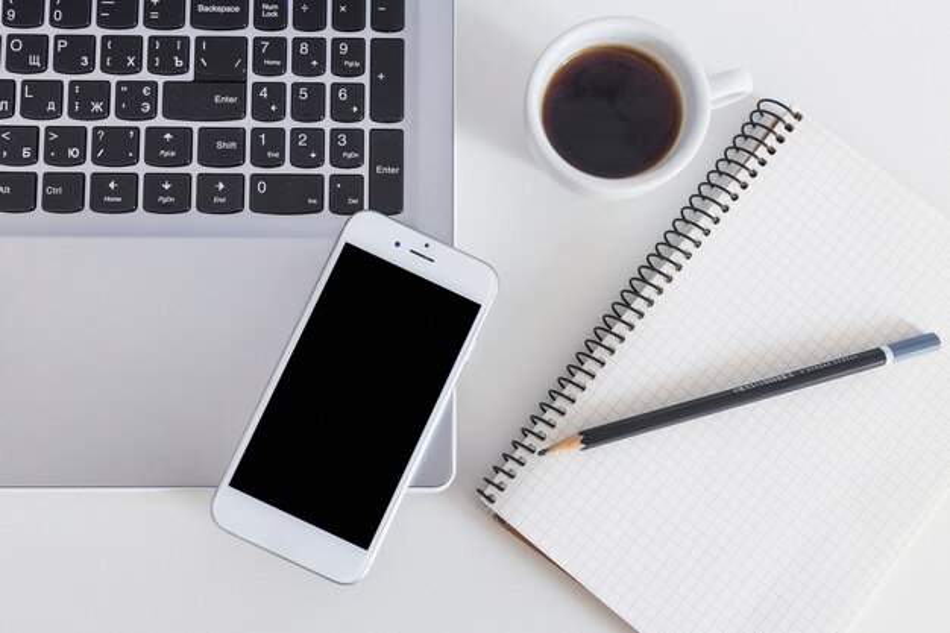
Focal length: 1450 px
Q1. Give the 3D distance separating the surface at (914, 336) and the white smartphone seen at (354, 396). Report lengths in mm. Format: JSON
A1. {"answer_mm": 233}

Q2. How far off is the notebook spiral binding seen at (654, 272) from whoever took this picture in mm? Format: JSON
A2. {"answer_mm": 609}

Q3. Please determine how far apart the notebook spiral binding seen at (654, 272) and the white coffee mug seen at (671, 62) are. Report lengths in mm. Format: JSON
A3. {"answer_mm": 89}

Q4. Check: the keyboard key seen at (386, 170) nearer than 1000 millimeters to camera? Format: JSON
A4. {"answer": true}

